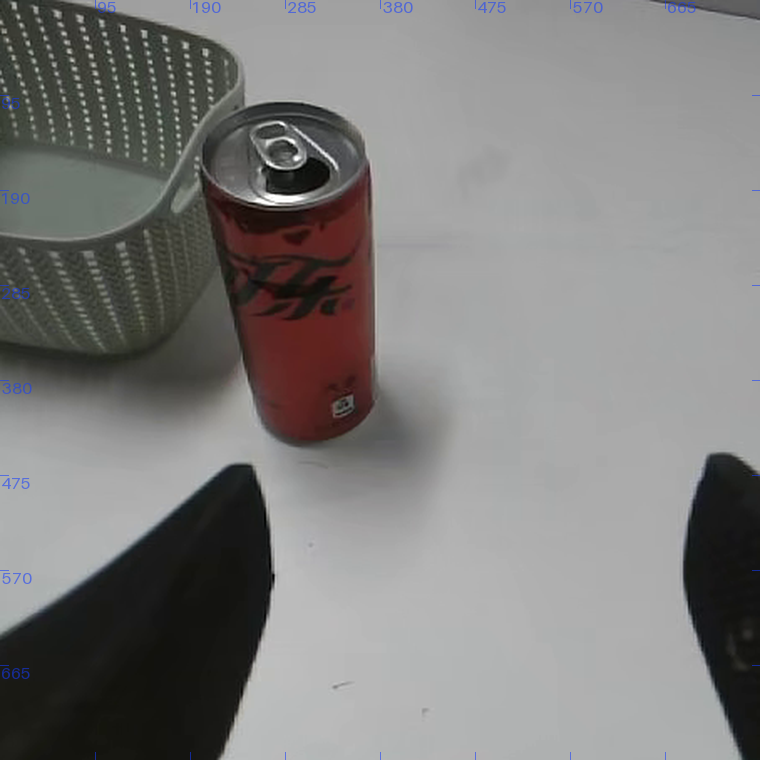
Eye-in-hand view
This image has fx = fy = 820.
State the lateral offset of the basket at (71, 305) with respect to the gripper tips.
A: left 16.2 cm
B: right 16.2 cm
A
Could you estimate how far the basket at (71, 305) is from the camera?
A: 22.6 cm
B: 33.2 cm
B
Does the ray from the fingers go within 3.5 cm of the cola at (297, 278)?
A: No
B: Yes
A
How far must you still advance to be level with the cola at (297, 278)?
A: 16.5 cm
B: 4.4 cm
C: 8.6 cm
A
